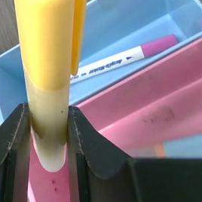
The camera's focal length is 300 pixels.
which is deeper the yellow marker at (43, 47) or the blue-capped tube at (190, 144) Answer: blue-capped tube
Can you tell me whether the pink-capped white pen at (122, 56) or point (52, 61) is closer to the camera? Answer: point (52, 61)
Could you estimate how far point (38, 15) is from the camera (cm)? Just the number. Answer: 7.6
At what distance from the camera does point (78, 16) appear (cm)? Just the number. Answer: 8.8
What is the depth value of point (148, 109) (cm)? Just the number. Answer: 26.5
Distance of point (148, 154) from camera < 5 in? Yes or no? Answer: no
